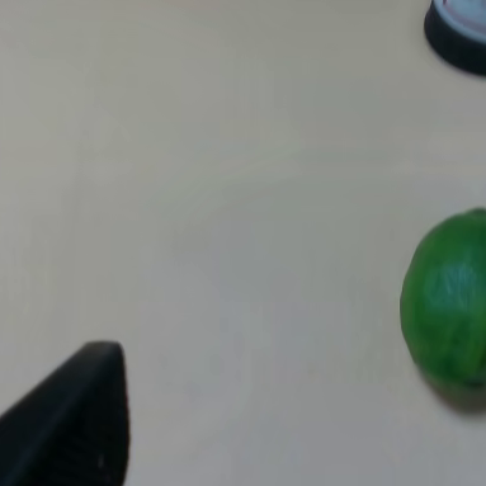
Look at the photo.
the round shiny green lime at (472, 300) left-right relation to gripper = right
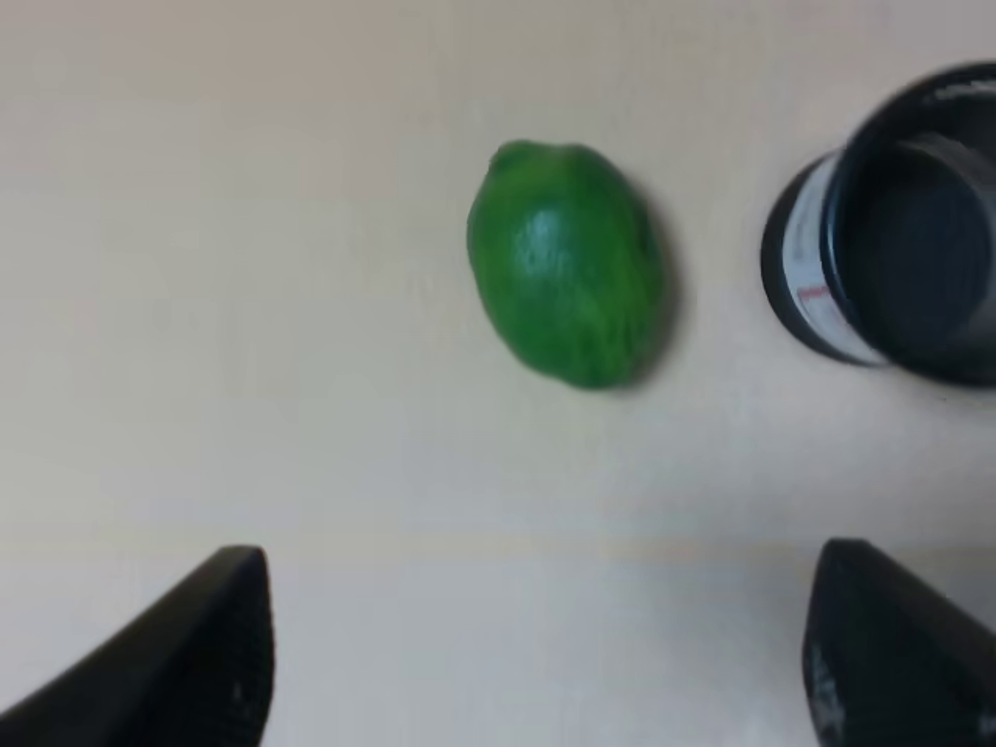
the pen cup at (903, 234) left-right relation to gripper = right
